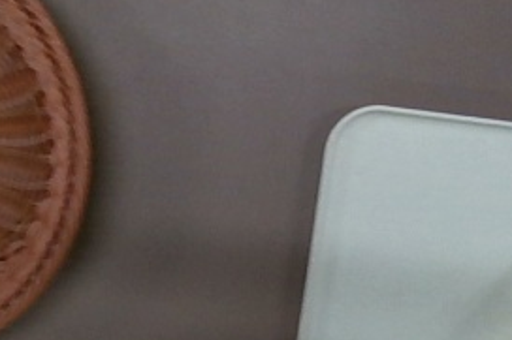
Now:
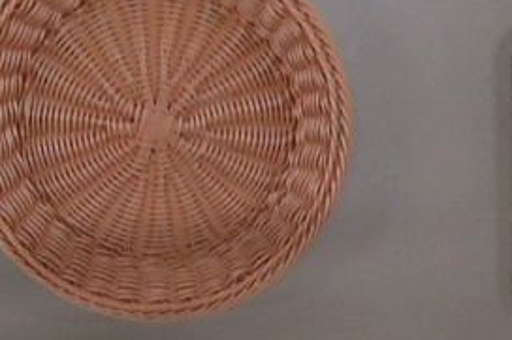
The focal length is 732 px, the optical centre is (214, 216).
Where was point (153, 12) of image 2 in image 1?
out of view
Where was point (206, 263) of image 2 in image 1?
out of view
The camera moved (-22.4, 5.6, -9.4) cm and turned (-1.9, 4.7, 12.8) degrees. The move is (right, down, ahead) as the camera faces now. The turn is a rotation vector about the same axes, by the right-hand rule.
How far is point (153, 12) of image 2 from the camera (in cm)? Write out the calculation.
Match in image 1: out of view, so can't triangulate
Depth by eye ~ 56.6 cm
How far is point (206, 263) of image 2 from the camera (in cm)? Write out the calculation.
Match in image 1: out of view, so can't triangulate
Depth by eye ~ 59.4 cm
